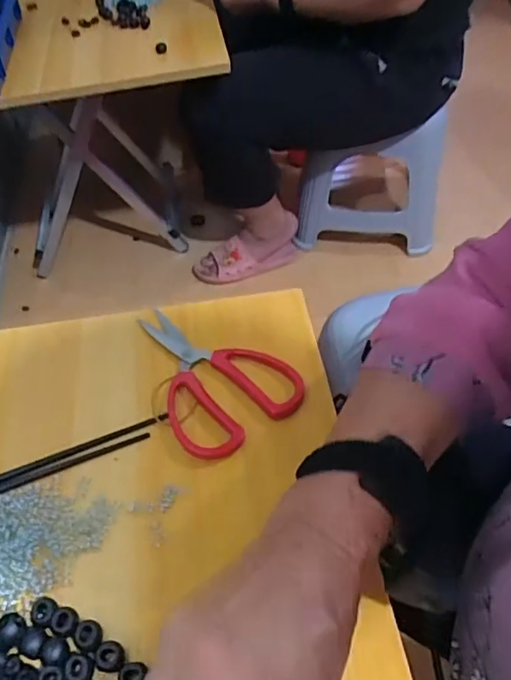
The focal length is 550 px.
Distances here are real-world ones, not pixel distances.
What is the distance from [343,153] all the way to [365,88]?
4.54 inches

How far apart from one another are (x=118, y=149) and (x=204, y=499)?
123.2cm

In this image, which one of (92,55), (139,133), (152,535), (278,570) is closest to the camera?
(278,570)

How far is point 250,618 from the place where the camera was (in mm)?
229

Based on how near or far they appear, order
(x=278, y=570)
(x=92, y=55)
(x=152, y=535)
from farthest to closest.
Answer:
(x=92, y=55)
(x=152, y=535)
(x=278, y=570)

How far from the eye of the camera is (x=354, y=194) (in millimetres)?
1551

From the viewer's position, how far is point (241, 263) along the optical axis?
126.0 cm

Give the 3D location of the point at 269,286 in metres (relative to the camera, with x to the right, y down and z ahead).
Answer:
(0.026, -0.123, 1.307)

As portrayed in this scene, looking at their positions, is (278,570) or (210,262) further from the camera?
(210,262)

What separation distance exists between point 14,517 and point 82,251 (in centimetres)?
105.7

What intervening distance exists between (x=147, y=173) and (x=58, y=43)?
0.531 m

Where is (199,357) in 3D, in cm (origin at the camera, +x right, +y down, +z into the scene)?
(-4.9, 1.5, 46.0)

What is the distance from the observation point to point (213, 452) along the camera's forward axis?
395mm

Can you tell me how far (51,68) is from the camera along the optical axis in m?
0.985

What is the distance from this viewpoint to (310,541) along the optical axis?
0.866 ft

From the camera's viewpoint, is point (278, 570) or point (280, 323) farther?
point (280, 323)

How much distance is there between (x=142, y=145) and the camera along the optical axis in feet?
4.713

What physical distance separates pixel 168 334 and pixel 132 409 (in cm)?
8.6

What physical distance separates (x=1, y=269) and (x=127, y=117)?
50.7cm

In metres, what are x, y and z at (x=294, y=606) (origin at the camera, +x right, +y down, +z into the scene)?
(0.016, 0.116, 0.238)

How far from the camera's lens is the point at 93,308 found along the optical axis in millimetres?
1320

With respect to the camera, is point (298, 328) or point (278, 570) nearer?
point (278, 570)

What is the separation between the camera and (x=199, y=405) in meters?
0.434
